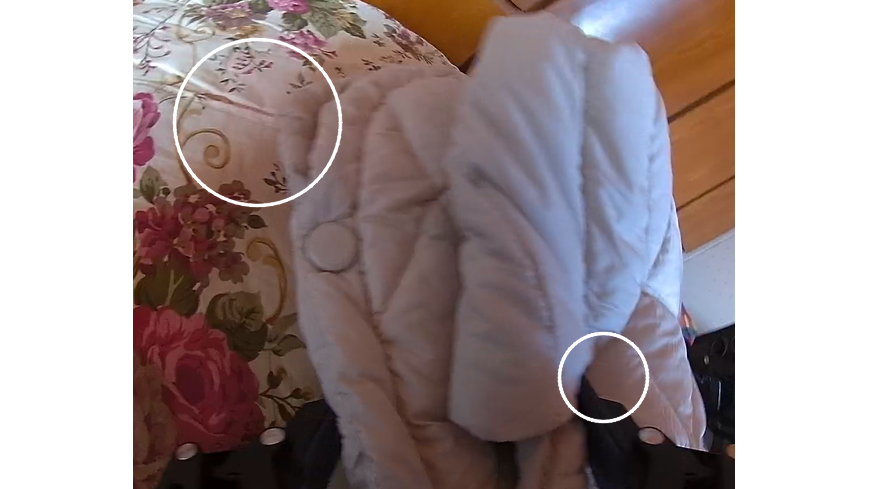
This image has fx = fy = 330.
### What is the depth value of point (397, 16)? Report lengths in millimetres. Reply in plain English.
Maybe 402 millimeters.

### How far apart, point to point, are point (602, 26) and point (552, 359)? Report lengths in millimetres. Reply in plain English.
Straight line: 569 millimeters.

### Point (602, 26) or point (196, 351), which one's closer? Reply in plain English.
It's point (196, 351).

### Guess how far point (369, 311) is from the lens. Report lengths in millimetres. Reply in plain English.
Maybe 90 millimeters.

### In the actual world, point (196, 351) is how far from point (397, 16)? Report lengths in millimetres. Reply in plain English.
approx 493 millimeters

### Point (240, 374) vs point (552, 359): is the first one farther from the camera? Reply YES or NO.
YES

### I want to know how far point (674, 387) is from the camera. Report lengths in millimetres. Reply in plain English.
88 millimeters from the camera.

